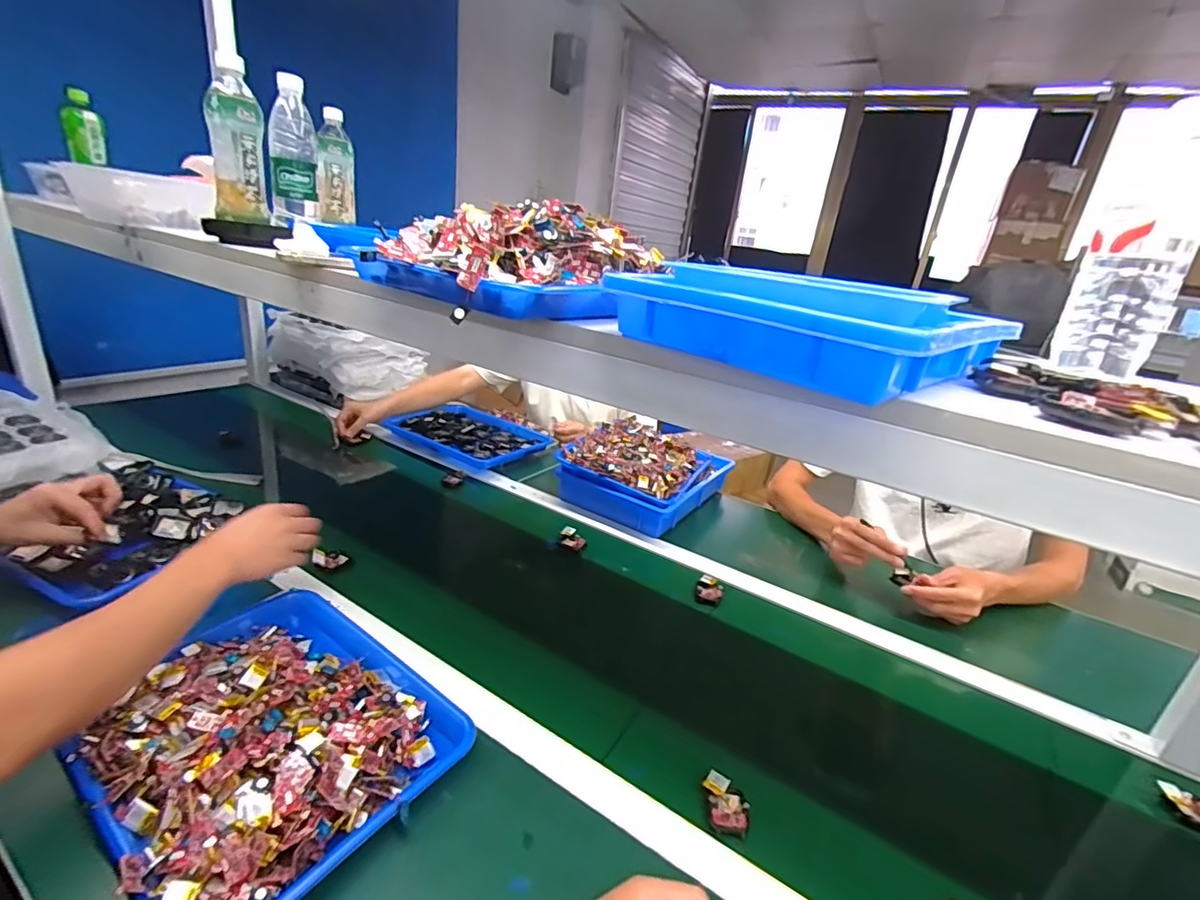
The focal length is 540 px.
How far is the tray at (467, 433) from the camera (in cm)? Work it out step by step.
Endpoints: (382, 423), (552, 444)
Real span ≈ 40.5 cm
Span in the image = √((552 - 382)² + (444 - 423)²) = 171 px
Distance = focal length × real span / span in the image = 540 × 40.5 / 171 = 127.9 cm
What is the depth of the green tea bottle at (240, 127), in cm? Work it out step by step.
Endpoints: (225, 51), (246, 223)
Real span ≈ 22.7 cm
Span in the image = √((246 - 225)² + (223 - 51)²) = 173 px
Distance = focal length × real span / span in the image = 540 × 22.7 / 173 = 70.9 cm
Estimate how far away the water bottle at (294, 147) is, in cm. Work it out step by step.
Endpoints: (289, 72), (291, 223)
Real span ≈ 22.3 cm
Span in the image = √((291 - 289)² + (223 - 72)²) = 151 px
Distance = focal length × real span / span in the image = 540 × 22.3 / 151 = 79.7 cm
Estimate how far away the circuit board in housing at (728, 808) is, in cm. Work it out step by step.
Endpoints: (714, 769), (729, 836)
Real span ≈ 6.4 cm
Span in the image = √((729 - 714)² + (836 - 769)²) = 69 px
Distance = focal length × real span / span in the image = 540 × 6.4 / 69 = 50.1 cm
